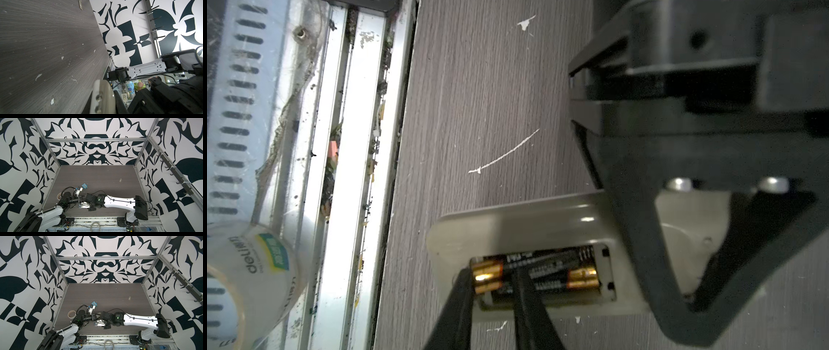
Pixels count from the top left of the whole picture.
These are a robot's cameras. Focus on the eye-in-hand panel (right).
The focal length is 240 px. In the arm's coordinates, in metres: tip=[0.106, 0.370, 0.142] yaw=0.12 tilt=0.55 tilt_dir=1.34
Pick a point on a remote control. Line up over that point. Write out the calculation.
Remote control: at (521, 225)
Going straight down, the gripper lands at: (488, 272)
Gap right in the picture ≈ 0.012 m
Gap up in the picture ≈ 0.019 m
Picture right, in the arm's axes = (cos(yaw), sin(yaw)) = (cos(0.12), sin(0.12)) = (0.993, 0.120)
Picture up, in the arm's axes = (-sin(yaw), cos(yaw)) = (-0.120, 0.993)
Move = gap right × picture right + gap up × picture up = 0.012 × (0.993, 0.120) + 0.019 × (-0.120, 0.993) = (0.010, 0.020) m
New position = tip + move = (0.106, 0.370) + (0.010, 0.020) = (0.116, 0.390) m
Length of the move = √(0.010² + 0.020²) = 0.022 m
Already lined up (within 0.02 m)? 0.022 ≥ 0.02, so no
